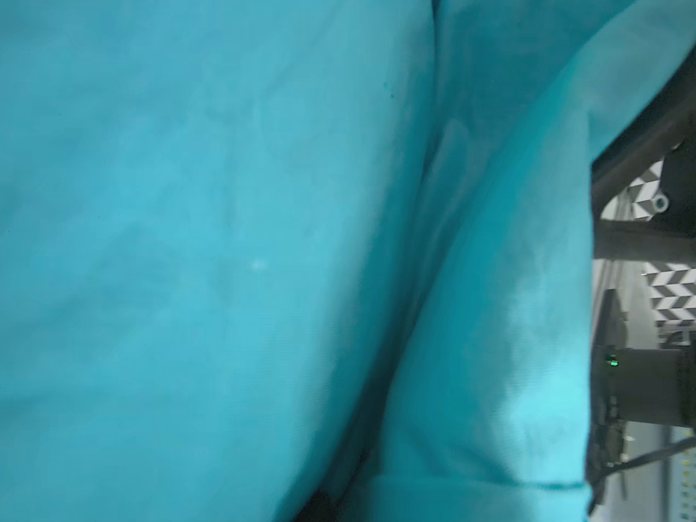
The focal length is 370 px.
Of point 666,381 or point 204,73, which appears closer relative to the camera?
point 204,73

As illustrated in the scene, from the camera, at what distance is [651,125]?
0.089m

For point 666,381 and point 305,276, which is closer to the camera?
point 305,276

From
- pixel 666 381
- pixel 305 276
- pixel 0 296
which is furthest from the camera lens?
pixel 666 381

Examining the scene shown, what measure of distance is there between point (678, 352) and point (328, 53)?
1.114ft

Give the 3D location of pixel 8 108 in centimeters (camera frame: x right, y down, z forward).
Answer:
(-4.2, -1.8, 5.4)

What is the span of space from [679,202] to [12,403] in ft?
0.527

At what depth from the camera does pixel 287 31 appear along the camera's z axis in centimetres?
7.3

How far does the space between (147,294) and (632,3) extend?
5.17 inches

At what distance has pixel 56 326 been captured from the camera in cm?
5.5

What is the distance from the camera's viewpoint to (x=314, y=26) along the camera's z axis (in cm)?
7.7

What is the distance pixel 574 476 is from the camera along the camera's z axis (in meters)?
0.066

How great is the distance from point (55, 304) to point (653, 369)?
1.190ft

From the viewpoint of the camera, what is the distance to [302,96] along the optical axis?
74mm

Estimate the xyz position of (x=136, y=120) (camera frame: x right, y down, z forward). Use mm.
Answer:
(-30, -18, 59)

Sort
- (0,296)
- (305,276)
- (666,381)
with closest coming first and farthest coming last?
(0,296) → (305,276) → (666,381)

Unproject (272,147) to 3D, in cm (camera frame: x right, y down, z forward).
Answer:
(-1.3, -1.9, 7.0)

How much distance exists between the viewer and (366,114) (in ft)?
0.279

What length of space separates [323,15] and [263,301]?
55 millimetres

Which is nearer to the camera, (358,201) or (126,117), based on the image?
(126,117)

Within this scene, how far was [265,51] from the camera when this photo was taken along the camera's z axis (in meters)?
0.070

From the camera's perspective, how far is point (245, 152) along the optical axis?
6.7cm
